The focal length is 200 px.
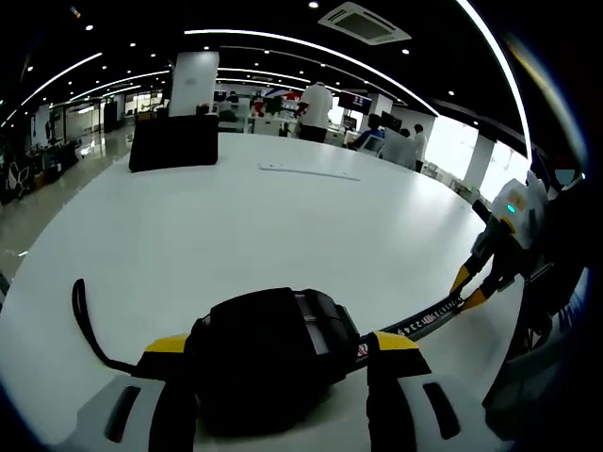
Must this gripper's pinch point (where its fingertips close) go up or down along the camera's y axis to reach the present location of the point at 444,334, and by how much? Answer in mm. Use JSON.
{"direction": "down", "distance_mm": 51}

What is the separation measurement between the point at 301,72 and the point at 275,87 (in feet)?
3.387

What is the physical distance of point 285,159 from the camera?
1.777ft

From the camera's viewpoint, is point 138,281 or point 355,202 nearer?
point 138,281

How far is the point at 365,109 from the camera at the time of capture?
3.896m

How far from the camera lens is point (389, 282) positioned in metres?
0.216

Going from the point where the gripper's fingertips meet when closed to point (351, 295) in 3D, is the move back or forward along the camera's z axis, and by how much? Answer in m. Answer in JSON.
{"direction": "forward", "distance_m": 0.076}

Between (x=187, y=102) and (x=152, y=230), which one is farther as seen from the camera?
(x=187, y=102)

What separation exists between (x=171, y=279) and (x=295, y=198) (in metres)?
0.244

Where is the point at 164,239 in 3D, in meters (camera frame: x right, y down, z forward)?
(-0.149, 0.001, 0.203)

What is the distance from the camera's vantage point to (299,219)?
0.288 m

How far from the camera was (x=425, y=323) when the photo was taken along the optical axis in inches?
6.54

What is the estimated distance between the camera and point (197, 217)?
0.249 m

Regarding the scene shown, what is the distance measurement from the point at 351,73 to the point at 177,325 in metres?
6.480

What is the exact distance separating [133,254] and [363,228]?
0.322 meters

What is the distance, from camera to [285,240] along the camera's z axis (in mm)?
243

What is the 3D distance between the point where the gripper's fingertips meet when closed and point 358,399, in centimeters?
7.8

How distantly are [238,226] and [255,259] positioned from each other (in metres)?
0.062

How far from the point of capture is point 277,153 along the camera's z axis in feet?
1.933

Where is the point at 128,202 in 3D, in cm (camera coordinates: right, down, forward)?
(-26.7, -5.9, 24.7)

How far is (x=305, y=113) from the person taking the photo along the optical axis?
8.206 ft

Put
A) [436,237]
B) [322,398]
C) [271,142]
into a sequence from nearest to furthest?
1. [322,398]
2. [436,237]
3. [271,142]

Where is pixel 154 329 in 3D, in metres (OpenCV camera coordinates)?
(-0.109, 0.073, 0.122)

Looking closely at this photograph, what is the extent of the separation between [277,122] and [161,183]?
3309 mm

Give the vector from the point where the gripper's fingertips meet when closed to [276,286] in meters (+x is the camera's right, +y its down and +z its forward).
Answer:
(-0.017, -0.013, 0.070)

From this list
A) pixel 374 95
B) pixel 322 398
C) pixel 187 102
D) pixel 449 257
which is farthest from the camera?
pixel 374 95

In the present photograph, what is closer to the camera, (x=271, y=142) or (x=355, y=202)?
(x=355, y=202)
